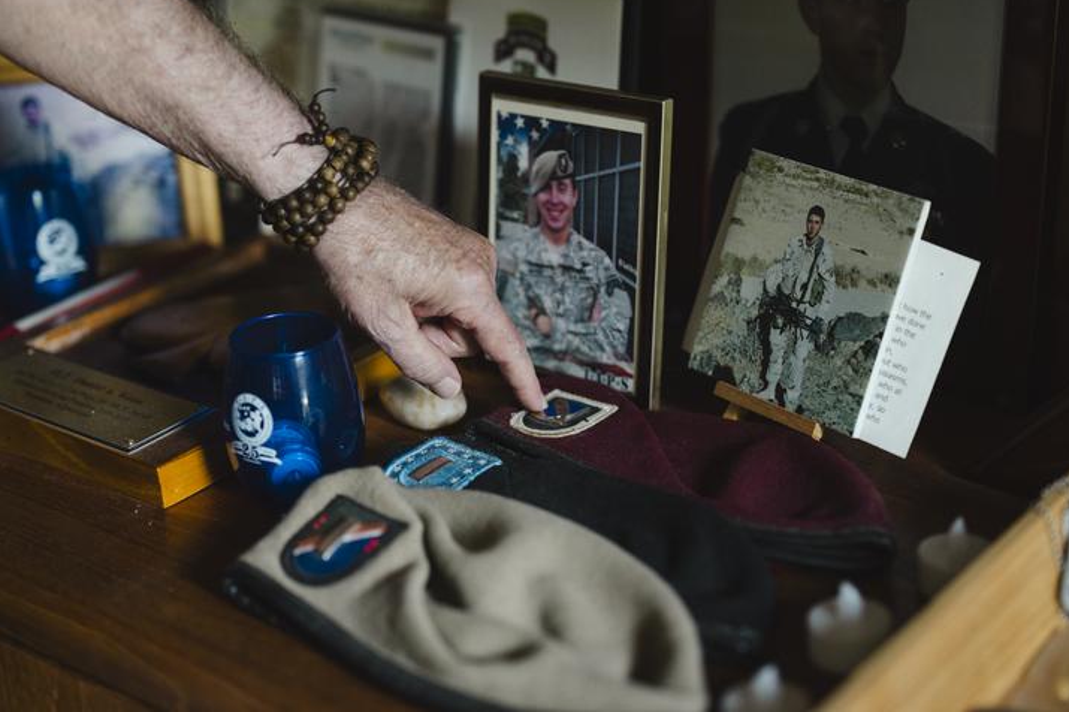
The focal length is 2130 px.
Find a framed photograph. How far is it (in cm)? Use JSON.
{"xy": [580, 225], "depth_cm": 122.9}
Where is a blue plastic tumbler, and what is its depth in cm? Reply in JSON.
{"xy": [290, 403], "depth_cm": 110.2}
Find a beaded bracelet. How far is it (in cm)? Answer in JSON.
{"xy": [323, 183], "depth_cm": 111.9}
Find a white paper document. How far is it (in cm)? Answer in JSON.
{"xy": [914, 346], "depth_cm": 112.5}
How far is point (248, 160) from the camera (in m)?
1.119
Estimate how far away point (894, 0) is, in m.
1.193
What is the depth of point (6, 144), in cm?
141.5
